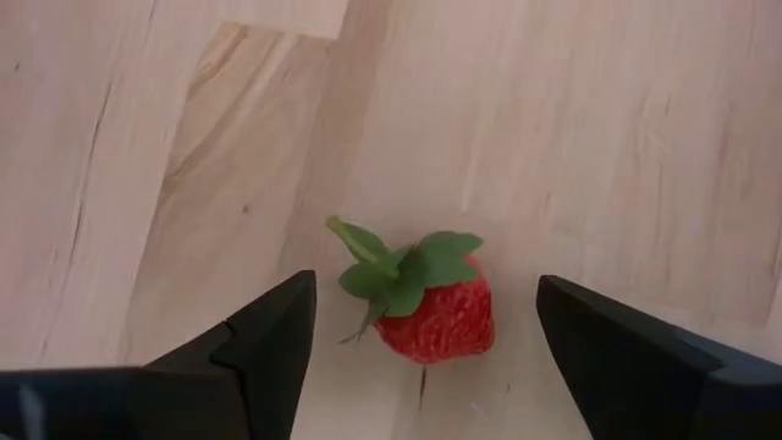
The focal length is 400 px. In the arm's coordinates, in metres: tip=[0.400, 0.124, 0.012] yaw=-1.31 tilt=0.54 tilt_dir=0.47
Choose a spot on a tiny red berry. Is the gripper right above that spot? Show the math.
Tiny red berry: at (430, 313)
Going straight down, the gripper lands at: (425, 289)
Offset right in the image ≈ 0.002 m
Offset up in the image ≈ -0.006 m
Image right, in the arm's axes = (cos(yaw), sin(yaw)) = (cos(-1.31), sin(-1.31)) = (0.258, -0.966)
Image up, in the arm's axes = (-sin(yaw), cos(yaw)) = (0.966, 0.258)
Move = offset right * image right + offset up * image up = 0.002 * (0.258, -0.966) + (-0.006) * (0.966, 0.258) = (-0.005, -0.003) m
Goal = tip + move = (0.400, 0.124) + (-0.005, -0.003) = (0.395, 0.121) m
Distance to move = sqrt((-0.005)^2 + (-0.003)^2) = 0.006 m
Lined up (within 0.02 m)? 0.006 < 0.02, so yes
